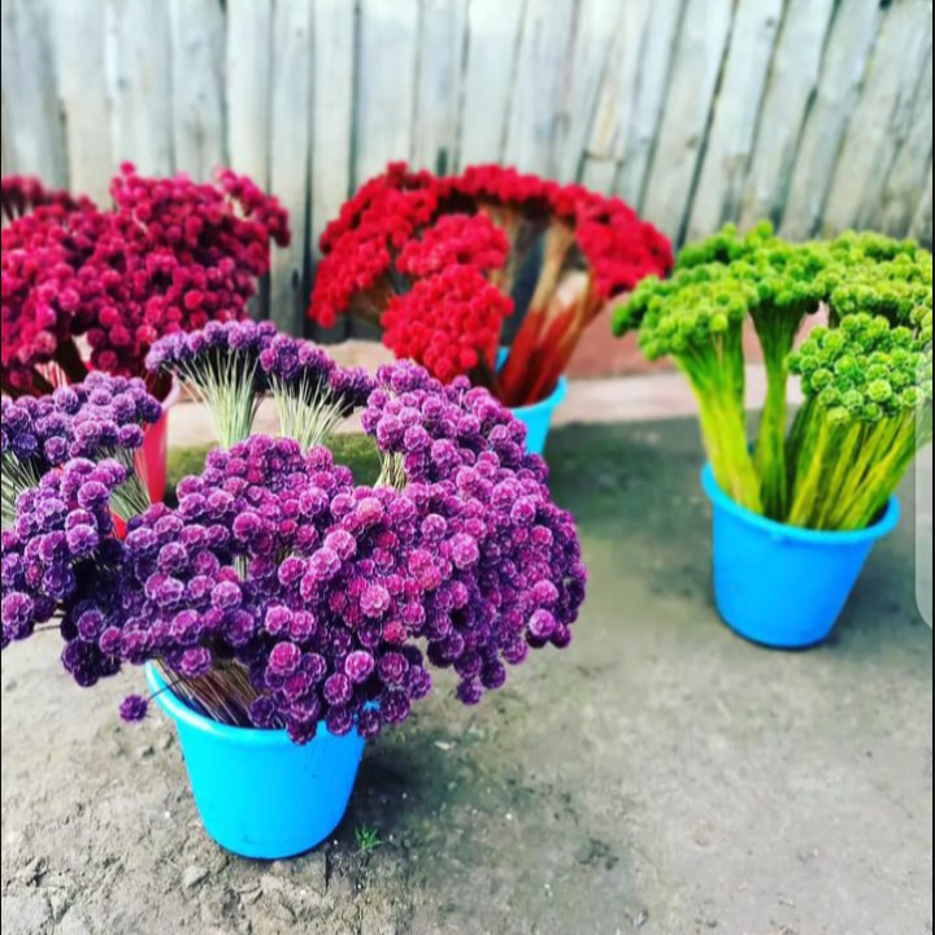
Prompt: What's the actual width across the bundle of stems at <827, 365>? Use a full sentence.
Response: The real width of the bundle of stems at <827, 365> is roughly 0.44 m.

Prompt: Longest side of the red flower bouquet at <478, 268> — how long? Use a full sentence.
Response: In real life, the red flower bouquet at <478, 268> is about 0.59 m long.

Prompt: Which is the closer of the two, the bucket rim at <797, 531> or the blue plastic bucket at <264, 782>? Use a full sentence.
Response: Of the blue plastic bucket at <264, 782> and the bucket rim at <797, 531>, the one nearer the lens is the blue plastic bucket.

